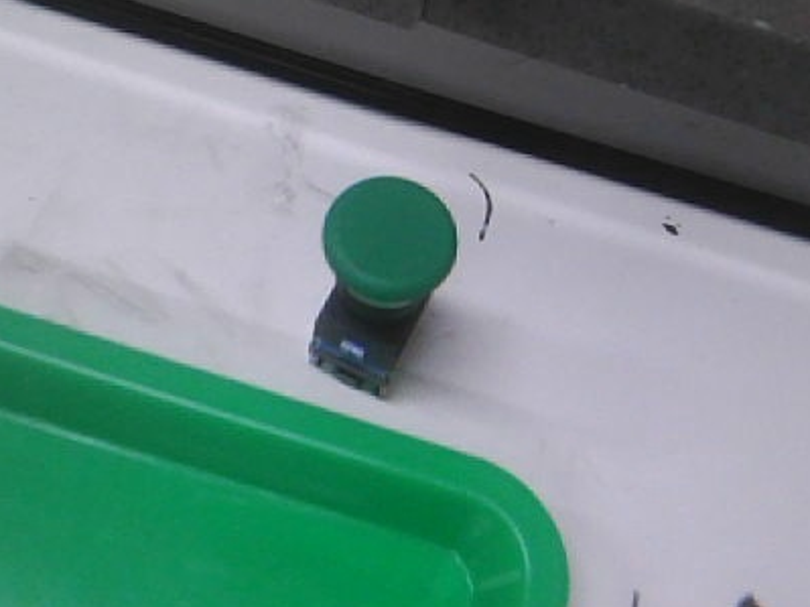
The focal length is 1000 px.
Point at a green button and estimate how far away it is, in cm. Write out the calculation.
Pixel: (390, 228)
Opposite edges: (342, 193), (435, 286)
Apparent span = √((435 - 342)² + (286 - 193)²) = 132 px
True span ≈ 3.7 cm
Distance from the camera = focal length · true span / apparent span = 1000 · 3.7 / 132 = 28.0 cm
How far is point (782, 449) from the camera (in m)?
0.350
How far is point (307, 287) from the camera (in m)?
0.348
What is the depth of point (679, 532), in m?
0.336
